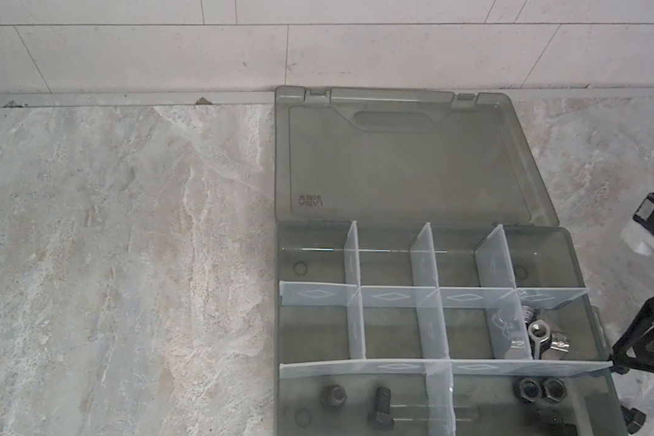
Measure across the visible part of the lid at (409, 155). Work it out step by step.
Physical size ≈ 30.8 cm
Endpoints: (276, 153), (533, 158)
Apparent size = √((533 - 276)² + (158 - 153)²) = 257 px
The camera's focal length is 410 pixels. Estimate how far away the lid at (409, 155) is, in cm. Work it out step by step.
Distance from the camera = focal length × physical size / apparent size = 410 × 30.8 / 257 = 49.1 cm
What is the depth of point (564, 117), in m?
0.542
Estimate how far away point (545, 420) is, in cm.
39.1
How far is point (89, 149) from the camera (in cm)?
49.0
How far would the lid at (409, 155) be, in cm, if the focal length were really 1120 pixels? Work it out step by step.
Distance from the camera = focal length × physical size / apparent size = 1120 × 30.8 / 257 = 134.2 cm
